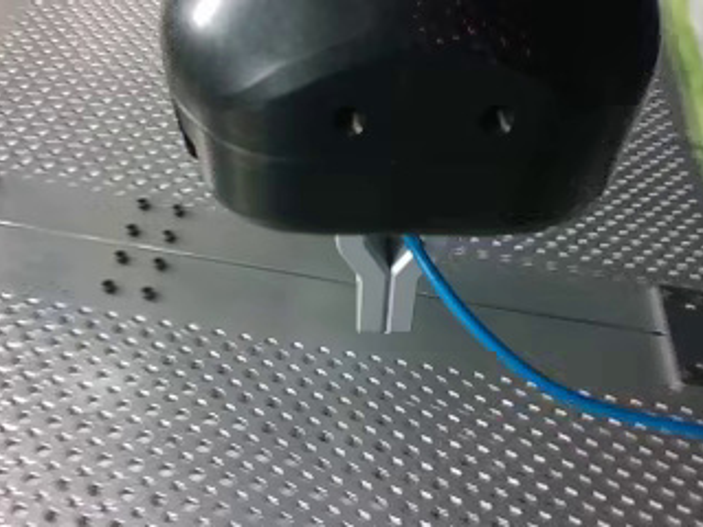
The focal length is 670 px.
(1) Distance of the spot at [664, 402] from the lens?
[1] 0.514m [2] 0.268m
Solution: [1]
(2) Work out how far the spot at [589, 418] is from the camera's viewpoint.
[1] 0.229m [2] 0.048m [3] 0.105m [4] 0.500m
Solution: [4]
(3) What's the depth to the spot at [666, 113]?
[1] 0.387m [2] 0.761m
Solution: [2]
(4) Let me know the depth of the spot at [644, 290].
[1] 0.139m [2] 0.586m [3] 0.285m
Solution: [2]
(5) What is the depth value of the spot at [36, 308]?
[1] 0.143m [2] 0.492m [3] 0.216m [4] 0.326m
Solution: [2]
